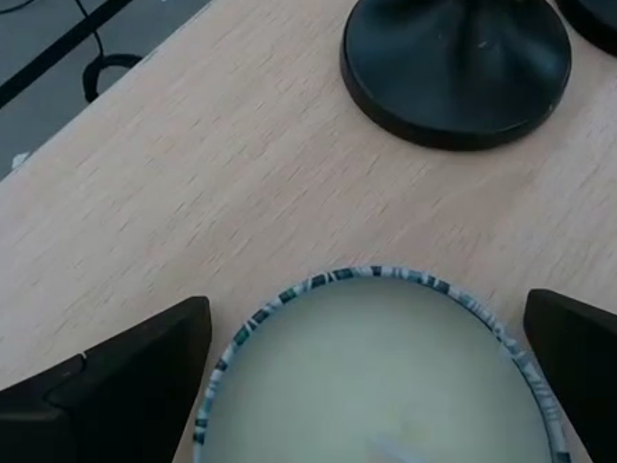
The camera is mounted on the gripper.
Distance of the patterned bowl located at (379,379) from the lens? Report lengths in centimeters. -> 7.8 centimeters.
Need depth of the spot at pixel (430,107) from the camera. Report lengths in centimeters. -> 11.0 centimeters.
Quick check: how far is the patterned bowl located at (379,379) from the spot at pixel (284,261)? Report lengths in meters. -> 0.038 meters.
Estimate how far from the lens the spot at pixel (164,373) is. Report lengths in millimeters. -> 84 millimeters.
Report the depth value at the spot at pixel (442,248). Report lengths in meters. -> 0.104 meters.
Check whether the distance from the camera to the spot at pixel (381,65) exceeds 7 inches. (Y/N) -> N.
